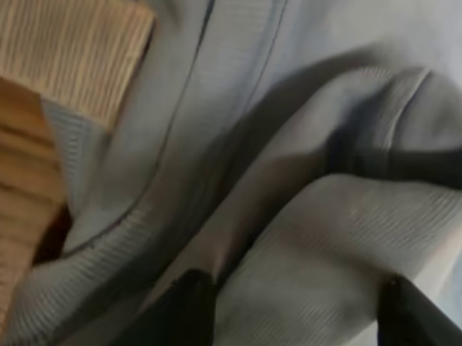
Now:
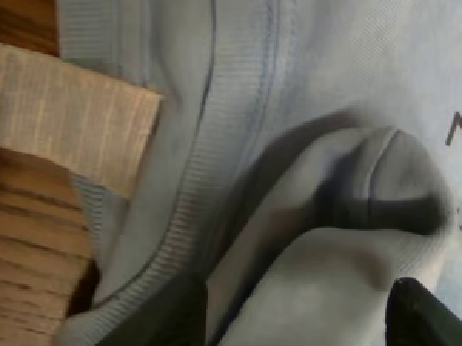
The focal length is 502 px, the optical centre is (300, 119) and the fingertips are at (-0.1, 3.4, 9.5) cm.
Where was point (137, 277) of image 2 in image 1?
[117, 224]
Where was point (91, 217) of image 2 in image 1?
[65, 152]
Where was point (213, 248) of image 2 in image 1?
[207, 195]
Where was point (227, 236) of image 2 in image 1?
[223, 182]
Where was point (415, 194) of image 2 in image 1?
[449, 144]
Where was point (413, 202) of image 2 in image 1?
[445, 153]
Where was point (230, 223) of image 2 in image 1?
[227, 168]
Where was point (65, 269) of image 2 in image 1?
[32, 213]
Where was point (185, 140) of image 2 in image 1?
[181, 68]
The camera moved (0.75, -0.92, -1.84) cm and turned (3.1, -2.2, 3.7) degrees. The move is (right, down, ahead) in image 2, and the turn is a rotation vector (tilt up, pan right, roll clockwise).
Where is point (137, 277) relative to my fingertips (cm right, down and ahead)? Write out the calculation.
Same point in image 1: (117, 224)
Lens distortion: small
Corrected for the turn = (117, 224) rotated by (-3.1, 2.2, -3.7) degrees = (144, 262)
Shift in y = 262 - 277 = -15 px
Pixels from centre = 262 - 119 = 143 px
Depth = (focal length × move down - pixels from centre × move ahead) / shift = (502 × (-0.92) - 143 × (-1.84)) / (-15) = (-461.84 - (-263.12)) / (-15) = -198.72 / (-15) = 13.2 cm
Right of the camera = (x - centre x) × depth / focal length = (137 - 300) × 13.2 / 502 = -4.3 cm
Down from the camera = (y - centre y) × depth / focal length = (277 - 119) × 13.2 / 502 = 4.2 cm
Offset = (right, down, depth) - fingertips = (-4.3, 4.2, 13.2) - (-0.1, 3.4, 9.5) = (-4.2, 0.8, 3.7) cm
Between the fingers? no
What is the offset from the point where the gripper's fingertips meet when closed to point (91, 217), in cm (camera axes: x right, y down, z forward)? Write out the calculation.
Same point in image 1: (65, 152)
Lens distortion: small
Corrected for the turn = (65, 152) rotated by (-3.1, 2.2, -3.7) degrees = (90, 193)
Shift in y = 193 - 217 = -24 px
Pixels from centre = 193 - 119 = 74 px
Depth = (focal length × move down - pixels from centre × move ahead) / shift = (502 × (-0.92) - 74 × (-1.84)) / (-24) = (-461.84 - (-136.16)) / (-24) = -325.68 / (-24) = 13.6 cm
Right of the camera = (x - centre x) × depth / focal length = (91 - 300) × 13.6 / 502 = -5.7 cm
Down from the camera = (y - centre y) × depth / focal length = (217 - 119) × 13.6 / 502 = 2.7 cm
Offset = (right, down, depth) - fingertips = (-5.7, 2.7, 13.6) - (-0.1, 3.4, 9.5) = (-5.6, -0.7, 4.1) cm
Between the fingers? no
